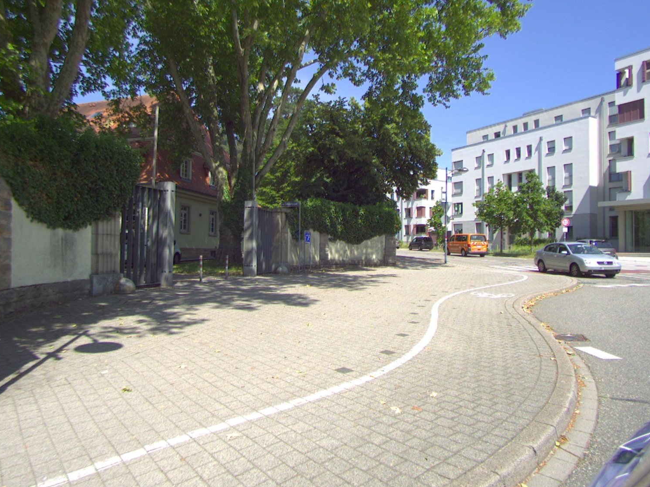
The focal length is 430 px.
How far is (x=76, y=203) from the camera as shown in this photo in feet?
29.0

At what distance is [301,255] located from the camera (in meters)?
21.2

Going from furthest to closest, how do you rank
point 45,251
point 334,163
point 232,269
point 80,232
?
1. point 334,163
2. point 232,269
3. point 80,232
4. point 45,251

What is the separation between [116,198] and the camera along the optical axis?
9.94 meters

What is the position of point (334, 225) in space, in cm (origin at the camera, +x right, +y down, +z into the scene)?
(42, -89, 2252)

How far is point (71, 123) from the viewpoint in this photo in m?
9.09

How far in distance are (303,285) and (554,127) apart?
48.0 meters

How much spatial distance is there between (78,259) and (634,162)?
142 ft

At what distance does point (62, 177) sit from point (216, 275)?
925 centimetres

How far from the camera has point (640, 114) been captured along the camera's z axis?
38.2 m

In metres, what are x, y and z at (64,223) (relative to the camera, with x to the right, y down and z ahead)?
(-5.46, -0.41, 8.57)

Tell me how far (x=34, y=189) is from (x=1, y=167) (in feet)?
3.48

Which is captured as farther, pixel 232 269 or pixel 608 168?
pixel 608 168

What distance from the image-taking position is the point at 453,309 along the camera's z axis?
8.92m

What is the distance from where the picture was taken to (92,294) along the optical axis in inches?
371

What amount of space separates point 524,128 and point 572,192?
10593 mm

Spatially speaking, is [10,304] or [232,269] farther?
[232,269]

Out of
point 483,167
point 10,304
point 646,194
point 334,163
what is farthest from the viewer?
point 483,167

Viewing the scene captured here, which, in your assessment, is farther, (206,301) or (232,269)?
(232,269)

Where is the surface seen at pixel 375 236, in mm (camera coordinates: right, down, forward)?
(2696, -387, 23799)

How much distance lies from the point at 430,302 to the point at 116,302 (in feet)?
22.5

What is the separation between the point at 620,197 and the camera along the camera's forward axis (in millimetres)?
39238

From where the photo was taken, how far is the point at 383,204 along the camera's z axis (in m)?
24.7
